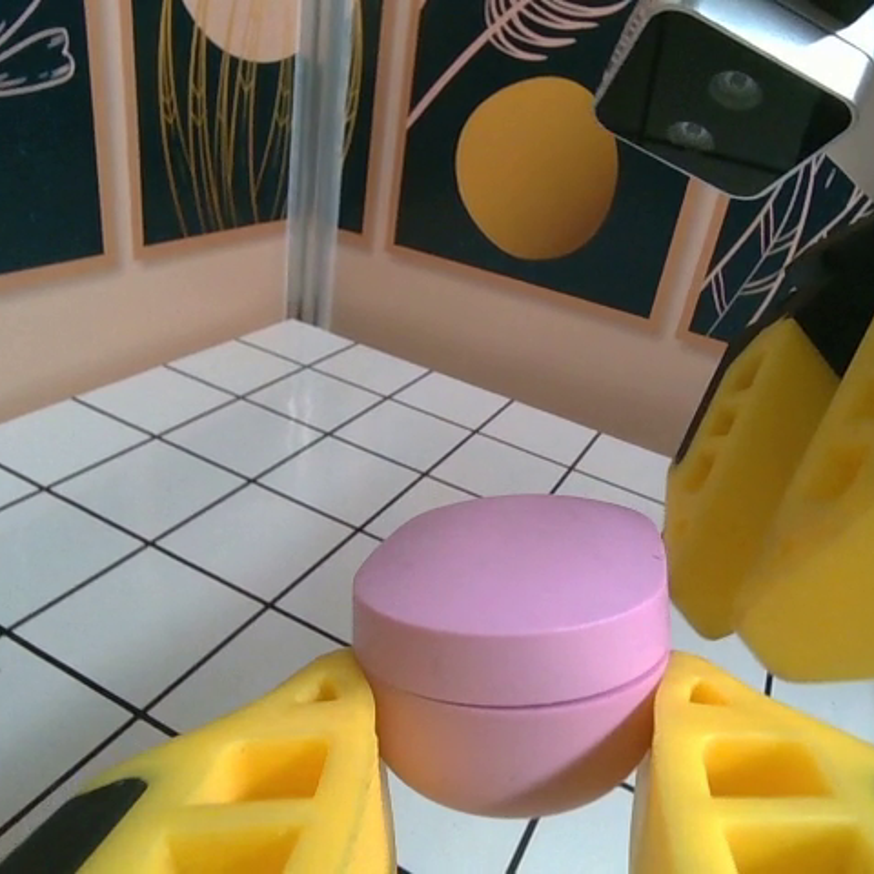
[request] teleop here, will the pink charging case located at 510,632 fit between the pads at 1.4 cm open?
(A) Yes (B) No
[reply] B
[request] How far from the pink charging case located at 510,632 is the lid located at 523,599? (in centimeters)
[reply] 0.6 cm
